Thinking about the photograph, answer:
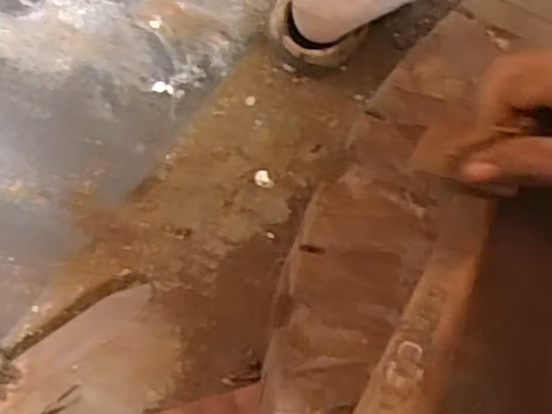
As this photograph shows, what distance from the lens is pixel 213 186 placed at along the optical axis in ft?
2.195

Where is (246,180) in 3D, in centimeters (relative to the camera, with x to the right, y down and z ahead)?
(-2.6, -2.4, 66.9)

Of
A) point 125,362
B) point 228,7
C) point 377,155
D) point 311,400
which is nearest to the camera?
point 311,400

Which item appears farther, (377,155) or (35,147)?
(35,147)

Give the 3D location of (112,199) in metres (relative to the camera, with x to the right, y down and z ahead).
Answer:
(-0.143, -0.008, 0.663)

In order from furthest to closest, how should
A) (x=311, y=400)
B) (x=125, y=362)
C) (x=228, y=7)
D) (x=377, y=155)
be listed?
(x=228, y=7) → (x=125, y=362) → (x=377, y=155) → (x=311, y=400)

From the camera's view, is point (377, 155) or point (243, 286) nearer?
point (377, 155)

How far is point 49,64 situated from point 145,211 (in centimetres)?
17.0

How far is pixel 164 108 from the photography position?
682 mm

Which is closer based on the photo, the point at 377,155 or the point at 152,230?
the point at 377,155

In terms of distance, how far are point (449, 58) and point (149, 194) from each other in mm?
297

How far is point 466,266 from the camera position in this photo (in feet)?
1.222

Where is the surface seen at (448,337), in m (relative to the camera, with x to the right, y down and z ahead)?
(0.076, 0.057, 0.328)

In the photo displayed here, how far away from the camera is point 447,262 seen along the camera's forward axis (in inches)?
15.03

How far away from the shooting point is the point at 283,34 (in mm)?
652

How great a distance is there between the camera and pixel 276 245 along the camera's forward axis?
2.164ft

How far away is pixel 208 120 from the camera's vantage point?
68.1 centimetres

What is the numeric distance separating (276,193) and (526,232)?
22.2cm

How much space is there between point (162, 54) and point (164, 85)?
32 mm

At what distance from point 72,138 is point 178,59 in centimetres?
12.0

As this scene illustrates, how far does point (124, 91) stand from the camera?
0.686m

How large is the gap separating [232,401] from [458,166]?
31.5 centimetres

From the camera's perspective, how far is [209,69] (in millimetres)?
692
